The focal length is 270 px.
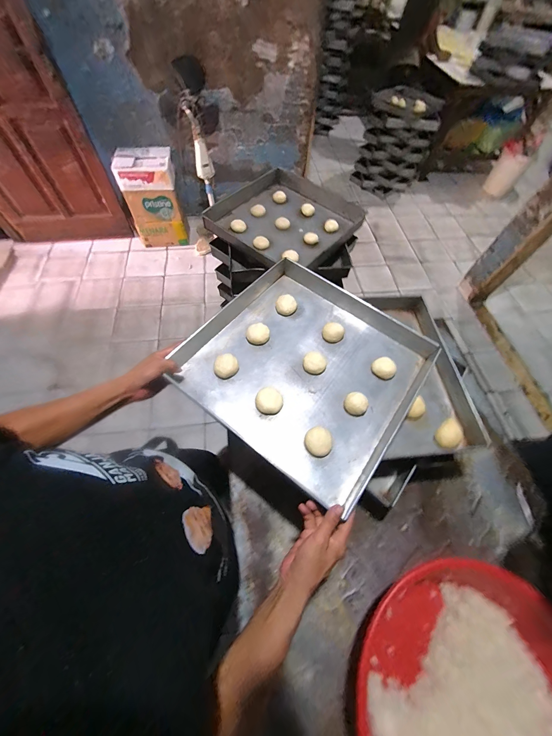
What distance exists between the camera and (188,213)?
2065 millimetres

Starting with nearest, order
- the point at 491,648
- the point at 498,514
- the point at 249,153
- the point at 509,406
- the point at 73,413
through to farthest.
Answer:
the point at 73,413
the point at 491,648
the point at 498,514
the point at 509,406
the point at 249,153

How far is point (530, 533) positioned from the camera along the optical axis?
2.156 feet

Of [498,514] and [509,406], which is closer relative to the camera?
[498,514]

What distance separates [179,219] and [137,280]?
562mm

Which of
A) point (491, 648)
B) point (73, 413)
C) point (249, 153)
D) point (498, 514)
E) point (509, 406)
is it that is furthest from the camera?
point (249, 153)

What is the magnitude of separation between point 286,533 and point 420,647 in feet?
1.104

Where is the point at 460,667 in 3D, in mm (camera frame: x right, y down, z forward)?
(366, 594, 527)

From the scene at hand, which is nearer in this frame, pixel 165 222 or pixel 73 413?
pixel 73 413

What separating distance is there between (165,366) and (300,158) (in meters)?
2.230

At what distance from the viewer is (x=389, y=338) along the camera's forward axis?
69.3 cm

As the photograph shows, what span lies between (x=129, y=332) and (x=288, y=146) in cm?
177.5

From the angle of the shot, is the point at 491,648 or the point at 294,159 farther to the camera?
the point at 294,159

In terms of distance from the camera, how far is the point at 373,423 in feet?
1.870

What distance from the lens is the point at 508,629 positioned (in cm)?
53.1

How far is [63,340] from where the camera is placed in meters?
1.705

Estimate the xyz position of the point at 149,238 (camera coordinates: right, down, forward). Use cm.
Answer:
(-98.9, -101.2, 208.2)

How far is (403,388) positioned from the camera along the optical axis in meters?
0.620

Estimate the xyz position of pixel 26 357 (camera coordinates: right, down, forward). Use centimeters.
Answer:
(-152.4, -6.2, 162.1)

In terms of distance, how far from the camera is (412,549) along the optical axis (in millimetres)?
630

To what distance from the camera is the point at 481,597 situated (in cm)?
56.2

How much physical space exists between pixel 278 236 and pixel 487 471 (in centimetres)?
106.0

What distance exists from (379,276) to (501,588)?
2.144 metres
